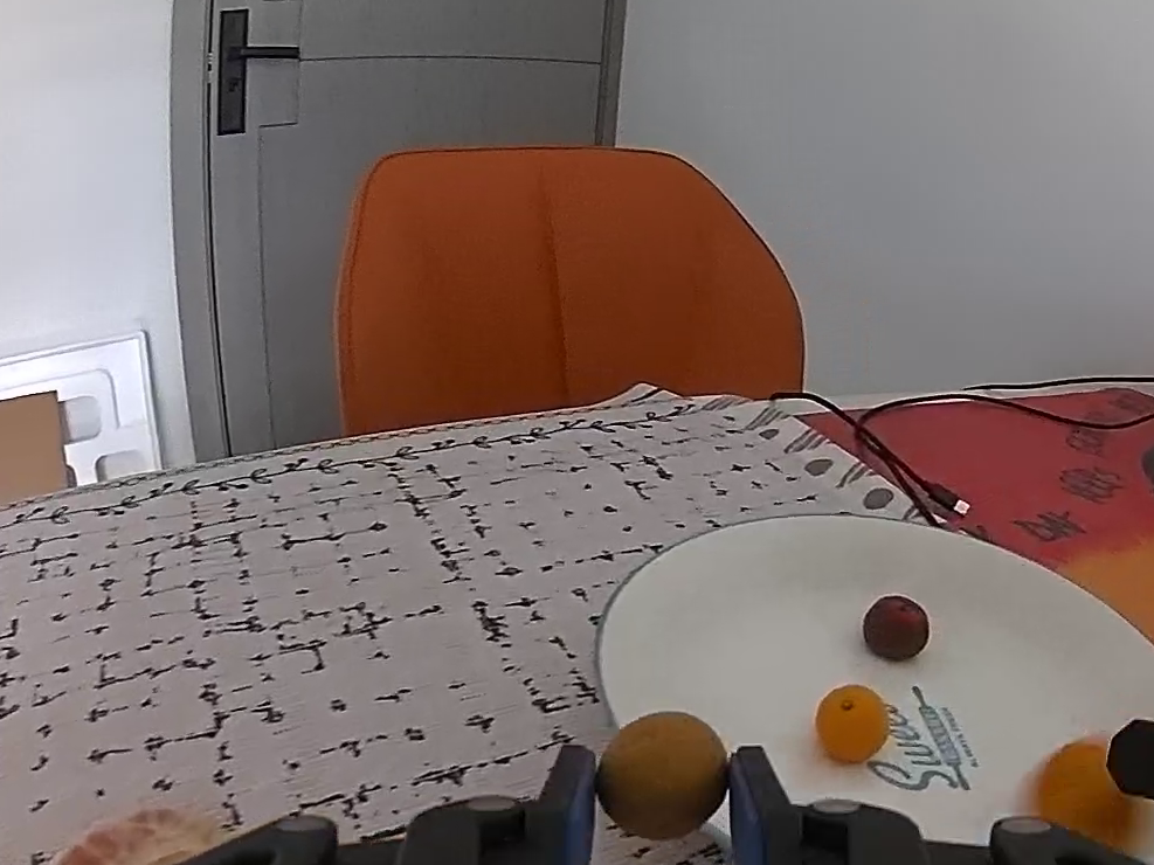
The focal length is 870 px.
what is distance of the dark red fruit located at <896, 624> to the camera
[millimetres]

325 mm

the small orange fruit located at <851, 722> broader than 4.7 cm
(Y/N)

N

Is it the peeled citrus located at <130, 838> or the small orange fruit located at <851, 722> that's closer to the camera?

the peeled citrus

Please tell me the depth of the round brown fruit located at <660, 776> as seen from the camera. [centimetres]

14.3 cm

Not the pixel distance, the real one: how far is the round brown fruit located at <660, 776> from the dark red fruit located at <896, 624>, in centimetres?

20.3 cm

